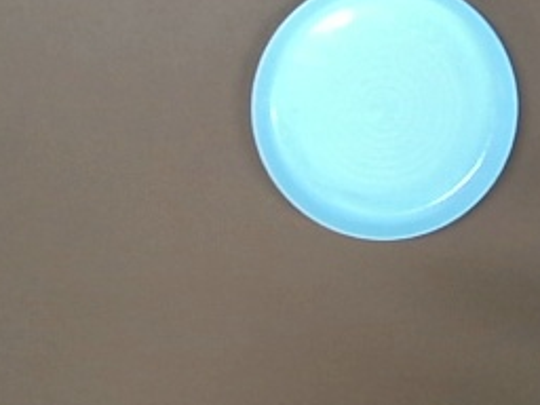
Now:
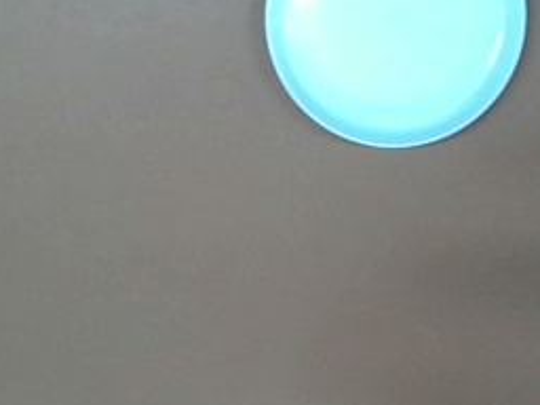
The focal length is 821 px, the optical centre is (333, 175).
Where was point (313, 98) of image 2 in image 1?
[287, 170]
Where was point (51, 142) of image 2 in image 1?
[17, 160]
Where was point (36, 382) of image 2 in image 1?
out of view
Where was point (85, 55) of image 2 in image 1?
[67, 81]
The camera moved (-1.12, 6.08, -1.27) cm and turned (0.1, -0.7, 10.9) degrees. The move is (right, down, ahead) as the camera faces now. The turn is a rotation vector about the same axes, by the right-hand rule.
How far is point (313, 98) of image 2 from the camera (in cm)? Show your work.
Match in image 1: (287, 170)
Lens distortion: small
With the camera's turn undone = (287, 170) rotated by (-0.1, 0.7, -10.9) degrees = (297, 179)
Disparity in y = 179 − 98 = 81 px
Pixels from centre = 179 − 175 = 4 px
Depth = (focal length × move down − pixels from centre × move ahead) ÷ disparity = (821 × 6.08 − 4 × (-1.27)) ÷ 81 = (4991.68 − (-5.08)) ÷ 81 = 4996.76 ÷ 81 = 61.7 cm
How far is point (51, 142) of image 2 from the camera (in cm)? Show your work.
Match in image 1: (17, 160)
Lens distortion: small
With the camera's turn undone = (17, 160) rotated by (-0.1, 0.7, -10.9) degrees = (31, 220)
Disparity in y = 220 − 142 = 78 px
Pixels from centre = 220 − 175 = 45 px
Depth = (focal length × move down − pixels from centre × move ahead) ÷ disparity = (821 × 6.08 − 45 × (-1.27)) ÷ 78 = (4991.68 − (-57.15)) ÷ 78 = 5048.83 ÷ 78 = 64.7 cm
